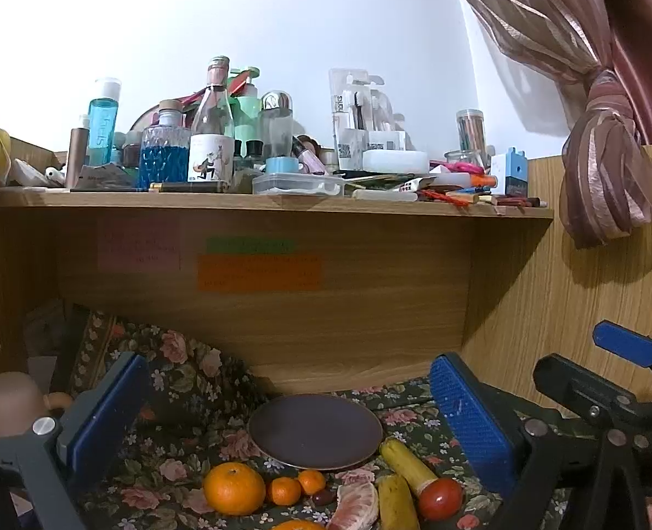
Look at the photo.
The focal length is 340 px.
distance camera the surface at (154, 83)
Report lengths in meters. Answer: 0.459 meters
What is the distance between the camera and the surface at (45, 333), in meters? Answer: 0.339 meters
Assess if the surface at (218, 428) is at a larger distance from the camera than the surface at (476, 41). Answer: nope
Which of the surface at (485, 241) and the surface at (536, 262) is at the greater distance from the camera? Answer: the surface at (485, 241)
